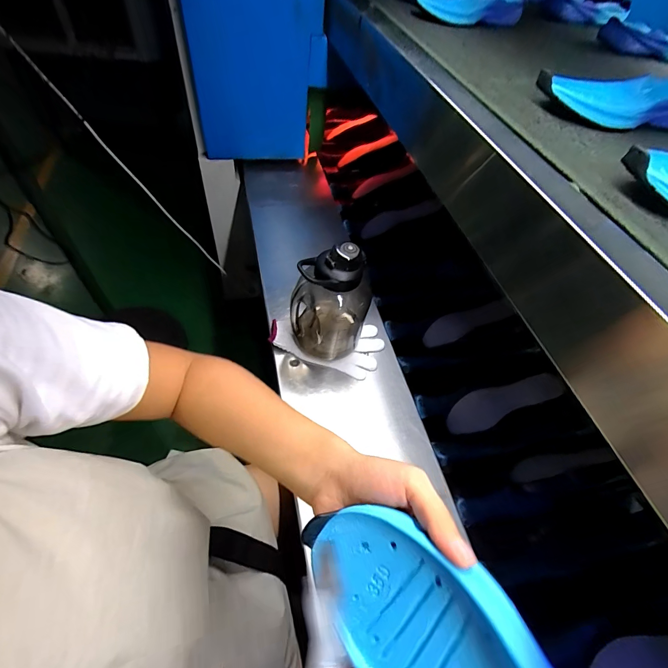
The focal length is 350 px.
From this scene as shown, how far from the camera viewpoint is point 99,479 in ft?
0.751

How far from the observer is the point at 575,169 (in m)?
0.358

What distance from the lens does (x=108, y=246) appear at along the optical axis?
117.3 centimetres

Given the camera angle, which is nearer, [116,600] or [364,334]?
[116,600]

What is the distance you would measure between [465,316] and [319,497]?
0.650 m

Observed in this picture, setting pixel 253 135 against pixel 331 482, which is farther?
pixel 253 135

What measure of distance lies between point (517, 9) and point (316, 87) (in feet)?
1.703

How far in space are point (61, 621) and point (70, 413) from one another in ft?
0.347

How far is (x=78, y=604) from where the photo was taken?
0.561 feet

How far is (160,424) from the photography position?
628 millimetres

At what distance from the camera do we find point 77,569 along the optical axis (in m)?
0.179

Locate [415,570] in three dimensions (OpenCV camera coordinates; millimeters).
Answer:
(48, 139, 205)

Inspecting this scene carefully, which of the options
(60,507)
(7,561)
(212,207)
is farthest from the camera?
(212,207)

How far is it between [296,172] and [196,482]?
3.112ft

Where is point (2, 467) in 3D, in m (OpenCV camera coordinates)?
(-0.163, 0.066, 0.172)

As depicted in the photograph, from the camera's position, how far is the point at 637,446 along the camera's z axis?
0.560 m

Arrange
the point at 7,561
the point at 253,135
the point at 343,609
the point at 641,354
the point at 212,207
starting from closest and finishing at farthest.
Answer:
the point at 7,561 → the point at 343,609 → the point at 641,354 → the point at 253,135 → the point at 212,207

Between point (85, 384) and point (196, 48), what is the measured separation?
66.6cm

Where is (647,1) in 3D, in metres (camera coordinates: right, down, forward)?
(0.888, -0.940, 0.987)

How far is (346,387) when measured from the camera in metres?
0.656

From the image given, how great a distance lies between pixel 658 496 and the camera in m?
0.539

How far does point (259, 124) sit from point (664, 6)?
1197mm
